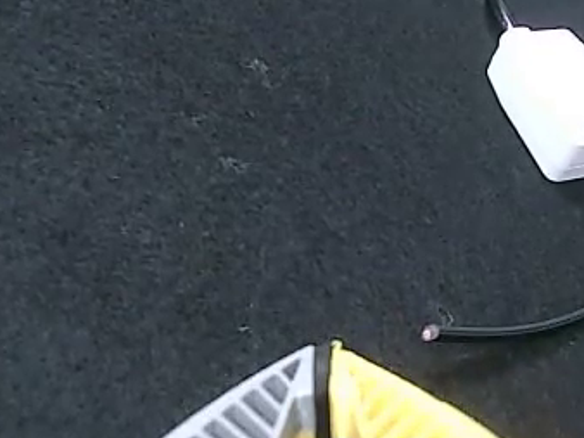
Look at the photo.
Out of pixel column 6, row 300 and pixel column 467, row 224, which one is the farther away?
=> pixel column 467, row 224
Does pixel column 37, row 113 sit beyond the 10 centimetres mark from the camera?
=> Yep.
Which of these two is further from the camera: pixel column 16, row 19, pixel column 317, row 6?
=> pixel column 317, row 6
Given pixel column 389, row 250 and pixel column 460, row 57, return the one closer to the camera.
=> pixel column 389, row 250
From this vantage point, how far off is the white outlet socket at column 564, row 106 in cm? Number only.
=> 22.2
